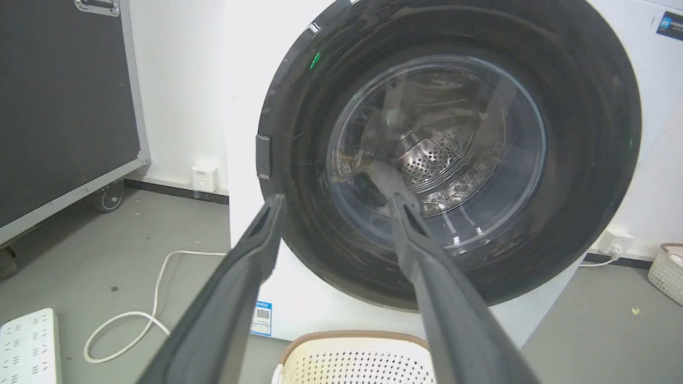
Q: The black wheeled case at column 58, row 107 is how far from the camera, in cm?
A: 66.7 centimetres.
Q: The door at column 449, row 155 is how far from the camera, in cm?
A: 40.5 centimetres.
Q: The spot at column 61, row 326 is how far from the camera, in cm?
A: 56.2 centimetres.
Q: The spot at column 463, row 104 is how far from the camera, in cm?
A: 36.1 centimetres.
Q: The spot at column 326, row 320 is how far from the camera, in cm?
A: 53.8 centimetres.
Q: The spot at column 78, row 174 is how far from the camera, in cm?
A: 76.4 centimetres.
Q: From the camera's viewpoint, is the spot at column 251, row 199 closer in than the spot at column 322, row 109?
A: No.
